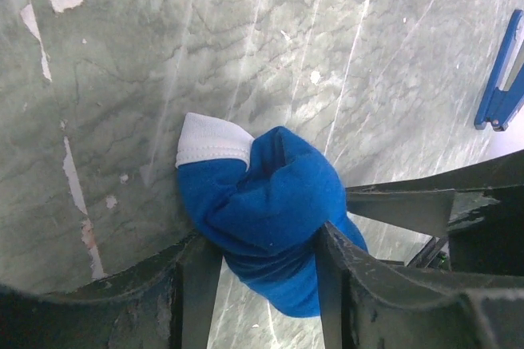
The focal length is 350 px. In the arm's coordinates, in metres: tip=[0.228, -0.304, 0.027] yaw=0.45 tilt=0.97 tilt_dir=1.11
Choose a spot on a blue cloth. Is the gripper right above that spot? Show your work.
Blue cloth: pixel (259, 208)
Where the gripper would land: (238, 209)
Gap right in the picture ≈ -0.028 m (measured in the arm's xy plane; from this camera angle, the point appears right of the landing spot)
Gap up in the picture ≈ 0.023 m
Picture right, in the arm's axes = (cos(yaw), sin(yaw)) = (cos(0.45), sin(0.45)) = (0.900, 0.435)
Picture up, in the arm's axes = (-sin(yaw), cos(yaw)) = (-0.435, 0.900)
Move = gap right * picture right + gap up * picture up = -0.028 * (0.900, 0.435) + 0.023 * (-0.435, 0.900) = (-0.035, 0.009) m
New position = tip + move = (0.228, -0.304) + (-0.035, 0.009) = (0.193, -0.295) m
Distance to move = sqrt((-0.035)^2 + 0.009^2) = 0.036 m
Lined up (within 0.02 m)? 0.036 >= 0.02, so no
